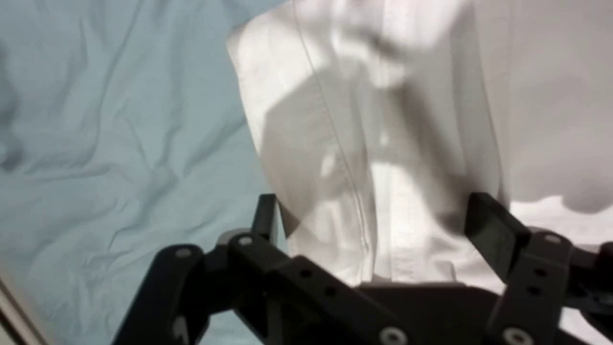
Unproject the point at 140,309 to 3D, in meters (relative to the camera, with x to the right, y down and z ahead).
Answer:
(-0.041, 0.033, 0.085)

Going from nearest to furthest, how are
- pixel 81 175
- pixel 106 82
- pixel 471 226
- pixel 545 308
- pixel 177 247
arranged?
pixel 545 308, pixel 177 247, pixel 471 226, pixel 106 82, pixel 81 175

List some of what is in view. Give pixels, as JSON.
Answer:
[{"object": "shorts", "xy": [307, 115]}]

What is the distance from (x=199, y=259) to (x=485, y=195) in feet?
0.396

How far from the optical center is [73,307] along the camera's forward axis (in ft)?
2.133

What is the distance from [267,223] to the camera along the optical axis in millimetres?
130

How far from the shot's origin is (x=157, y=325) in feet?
0.263

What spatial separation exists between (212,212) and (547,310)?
365 mm

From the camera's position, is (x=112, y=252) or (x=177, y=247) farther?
(x=112, y=252)

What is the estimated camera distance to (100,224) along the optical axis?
51.2 centimetres

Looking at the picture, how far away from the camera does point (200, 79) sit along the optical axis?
340mm

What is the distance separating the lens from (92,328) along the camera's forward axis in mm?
643

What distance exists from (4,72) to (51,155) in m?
0.117

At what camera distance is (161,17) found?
332 millimetres

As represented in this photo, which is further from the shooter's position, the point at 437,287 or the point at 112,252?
the point at 112,252

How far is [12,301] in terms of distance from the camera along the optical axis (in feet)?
2.470

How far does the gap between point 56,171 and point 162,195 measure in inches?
7.44

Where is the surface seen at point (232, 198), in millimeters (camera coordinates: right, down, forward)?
(-84, 27, 387)
